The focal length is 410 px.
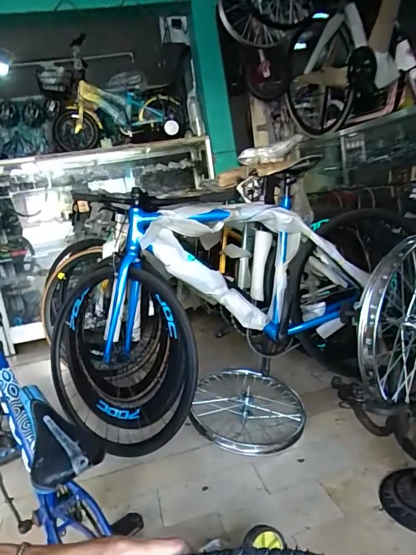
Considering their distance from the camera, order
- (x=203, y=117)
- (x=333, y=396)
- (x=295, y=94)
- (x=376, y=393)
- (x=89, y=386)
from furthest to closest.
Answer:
1. (x=203, y=117)
2. (x=295, y=94)
3. (x=89, y=386)
4. (x=333, y=396)
5. (x=376, y=393)

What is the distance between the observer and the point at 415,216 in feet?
5.90

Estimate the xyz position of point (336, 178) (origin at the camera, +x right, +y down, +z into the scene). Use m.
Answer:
(0.787, -0.608, 2.504)

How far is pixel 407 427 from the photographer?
0.82 metres

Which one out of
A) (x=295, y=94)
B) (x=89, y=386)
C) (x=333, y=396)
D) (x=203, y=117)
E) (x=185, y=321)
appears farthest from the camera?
(x=203, y=117)

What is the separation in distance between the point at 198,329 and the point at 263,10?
67.15 inches

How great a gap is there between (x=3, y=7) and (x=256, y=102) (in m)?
1.45

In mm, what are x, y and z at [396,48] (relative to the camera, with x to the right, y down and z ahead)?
(783, -946, 1692)

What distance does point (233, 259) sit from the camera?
6.262 feet

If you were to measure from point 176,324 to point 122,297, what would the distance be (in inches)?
9.32

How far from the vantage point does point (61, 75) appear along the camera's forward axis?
240.4 centimetres

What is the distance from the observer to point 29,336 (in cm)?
253.9

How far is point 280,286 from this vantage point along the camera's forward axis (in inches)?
58.71

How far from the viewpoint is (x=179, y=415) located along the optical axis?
1.35 m

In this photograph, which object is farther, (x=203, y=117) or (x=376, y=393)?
(x=203, y=117)

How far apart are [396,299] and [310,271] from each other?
34.11 inches

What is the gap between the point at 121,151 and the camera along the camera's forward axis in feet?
9.17

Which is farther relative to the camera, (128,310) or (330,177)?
(330,177)

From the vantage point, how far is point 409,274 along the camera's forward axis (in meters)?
0.95

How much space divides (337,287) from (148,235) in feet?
2.52

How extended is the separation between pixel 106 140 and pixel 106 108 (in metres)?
0.20

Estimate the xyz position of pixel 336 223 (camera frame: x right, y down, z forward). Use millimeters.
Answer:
(495, -207, 1569)

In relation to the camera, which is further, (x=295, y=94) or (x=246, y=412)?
(x=295, y=94)
